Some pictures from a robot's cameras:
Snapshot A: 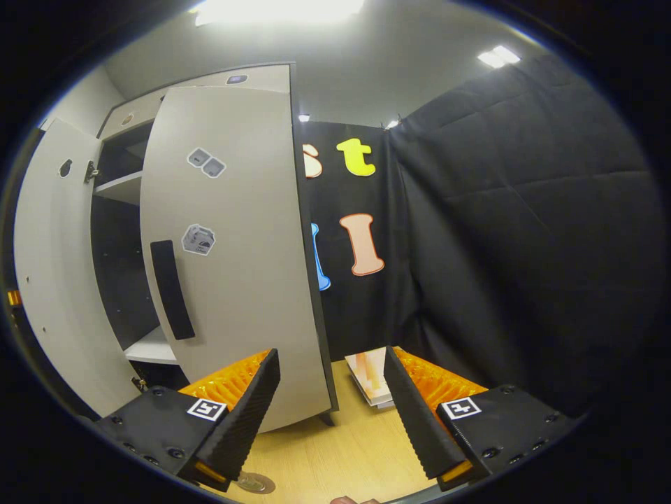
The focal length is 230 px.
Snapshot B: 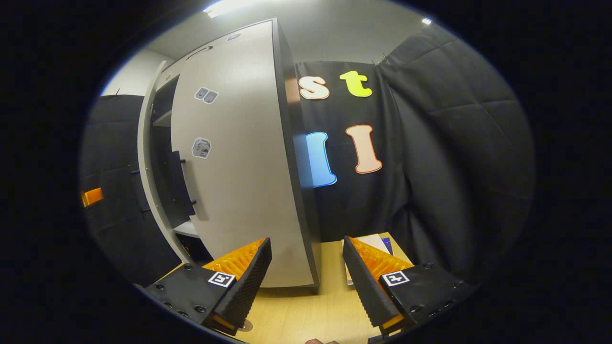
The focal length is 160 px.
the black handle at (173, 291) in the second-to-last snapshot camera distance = 271 mm
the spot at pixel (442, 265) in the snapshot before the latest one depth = 944 mm
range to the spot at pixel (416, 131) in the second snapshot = 671 mm
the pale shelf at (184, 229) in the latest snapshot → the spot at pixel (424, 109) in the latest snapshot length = 1246 mm
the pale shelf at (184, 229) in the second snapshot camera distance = 388 mm
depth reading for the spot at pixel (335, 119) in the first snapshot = 1319 mm
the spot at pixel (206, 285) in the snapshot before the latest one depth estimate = 310 mm
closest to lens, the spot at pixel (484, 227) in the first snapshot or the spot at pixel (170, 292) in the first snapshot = The spot at pixel (170, 292) in the first snapshot
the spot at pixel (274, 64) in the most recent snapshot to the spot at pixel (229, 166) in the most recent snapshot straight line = 269 mm
